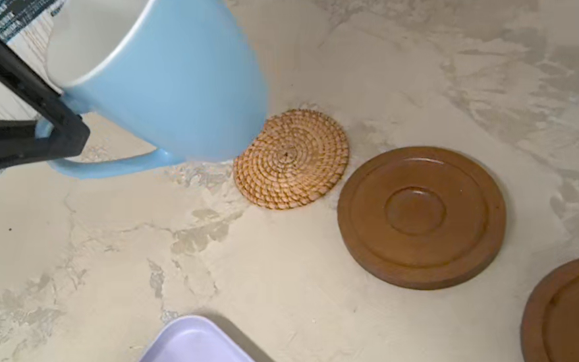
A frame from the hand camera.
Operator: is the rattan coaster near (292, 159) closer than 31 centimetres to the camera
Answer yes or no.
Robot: No
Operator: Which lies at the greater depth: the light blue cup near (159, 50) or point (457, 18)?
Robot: point (457, 18)
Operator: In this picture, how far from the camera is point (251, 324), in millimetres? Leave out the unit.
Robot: 357
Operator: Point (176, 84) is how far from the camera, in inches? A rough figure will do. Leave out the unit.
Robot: 8
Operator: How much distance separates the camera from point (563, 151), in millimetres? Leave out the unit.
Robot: 381
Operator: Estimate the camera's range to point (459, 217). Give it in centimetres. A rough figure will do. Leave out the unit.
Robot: 36
